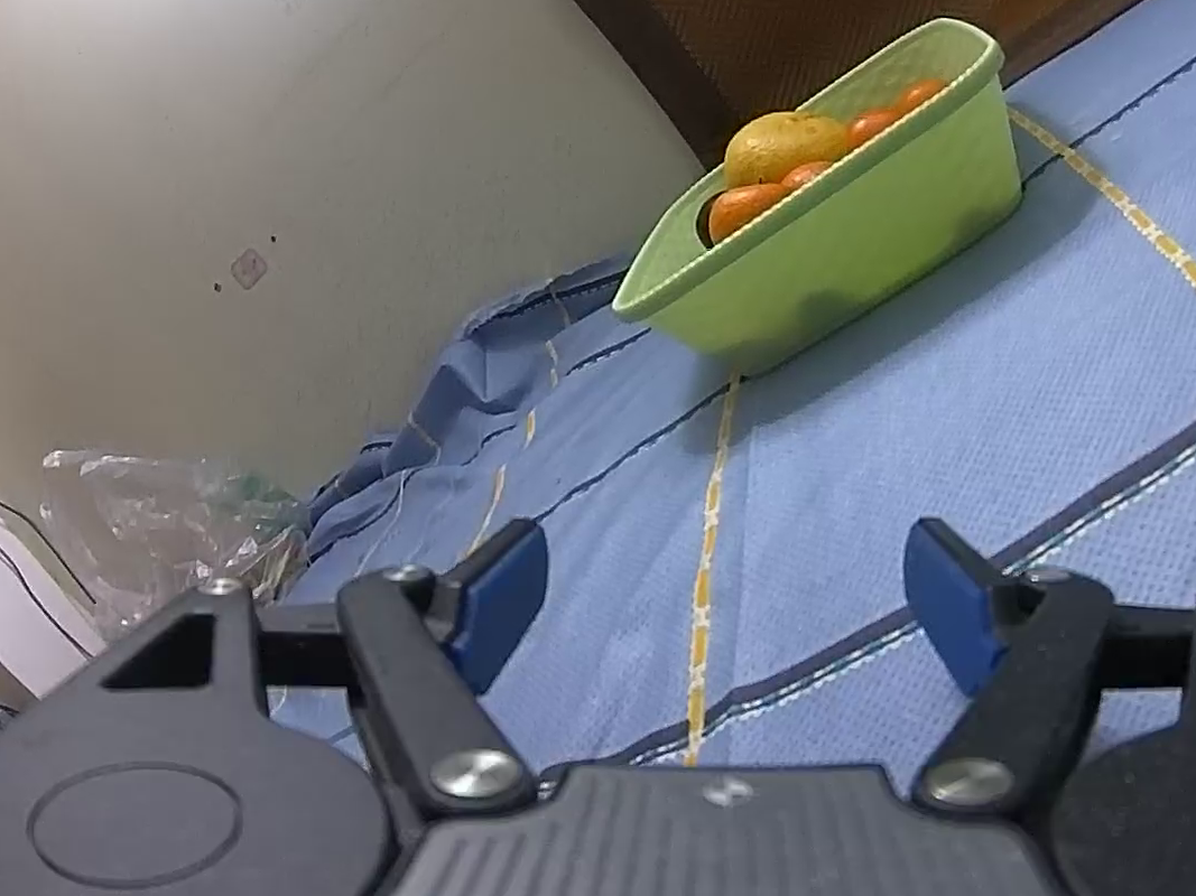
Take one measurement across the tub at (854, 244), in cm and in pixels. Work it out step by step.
Physical span ~ 15.2 cm
Opposite edges: (634, 322), (1005, 103)
Span in the image = sqrt((1005 - 634)**2 + (322 - 103)**2) = 431 px
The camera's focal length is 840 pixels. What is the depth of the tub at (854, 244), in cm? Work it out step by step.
Distance from the camera = focal length * physical span / span in the image = 840 * 15.2 / 431 = 29.6 cm
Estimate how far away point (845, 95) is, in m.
0.416
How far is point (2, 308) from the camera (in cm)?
62.6
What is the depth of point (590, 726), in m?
0.211
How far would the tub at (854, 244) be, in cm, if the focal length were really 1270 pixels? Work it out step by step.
Distance from the camera = focal length * physical span / span in the image = 1270 * 15.2 / 431 = 44.8 cm
